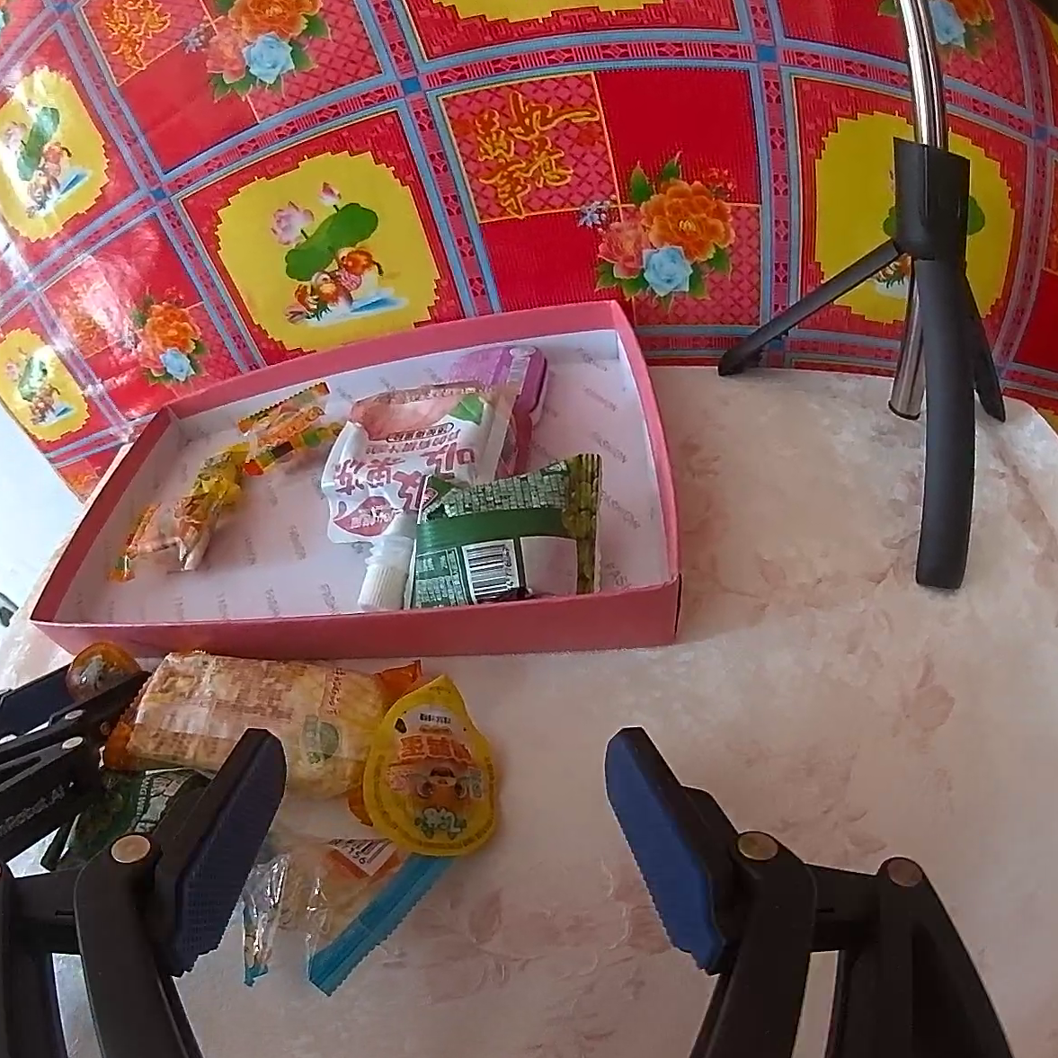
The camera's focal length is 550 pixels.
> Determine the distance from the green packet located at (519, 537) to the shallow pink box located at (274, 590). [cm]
11cm
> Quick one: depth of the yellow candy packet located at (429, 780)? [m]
0.14m
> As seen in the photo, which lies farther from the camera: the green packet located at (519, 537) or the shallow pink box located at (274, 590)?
The shallow pink box
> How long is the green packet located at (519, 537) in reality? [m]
0.05m
